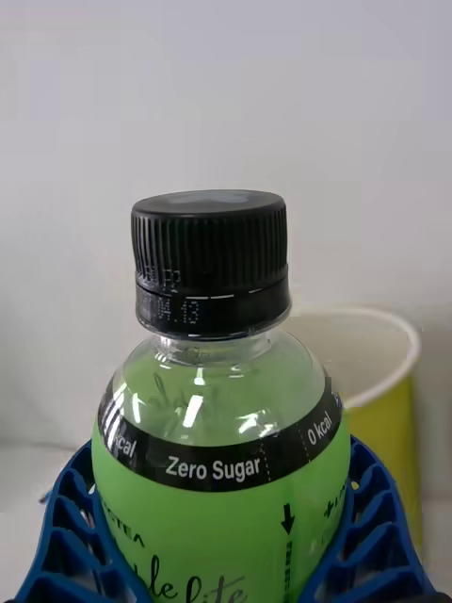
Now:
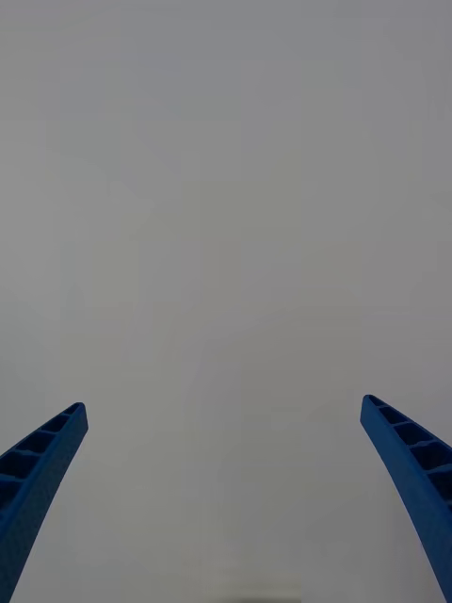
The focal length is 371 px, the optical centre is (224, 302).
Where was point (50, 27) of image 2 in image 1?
out of view
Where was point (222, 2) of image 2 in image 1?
out of view
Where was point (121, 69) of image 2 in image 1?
out of view
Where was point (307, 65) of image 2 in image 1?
out of view
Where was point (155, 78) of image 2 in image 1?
out of view
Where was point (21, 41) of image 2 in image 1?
out of view
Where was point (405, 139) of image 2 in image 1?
out of view
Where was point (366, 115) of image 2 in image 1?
out of view
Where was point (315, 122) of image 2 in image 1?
out of view
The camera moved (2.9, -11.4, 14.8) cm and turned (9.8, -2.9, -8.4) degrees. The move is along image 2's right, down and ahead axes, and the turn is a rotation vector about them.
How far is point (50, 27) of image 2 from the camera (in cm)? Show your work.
Match in image 1: out of view, so can't triangulate
Depth by eye: about 39.3 cm
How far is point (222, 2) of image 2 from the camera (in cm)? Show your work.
Match in image 1: out of view, so can't triangulate
Depth by eye: about 37.9 cm
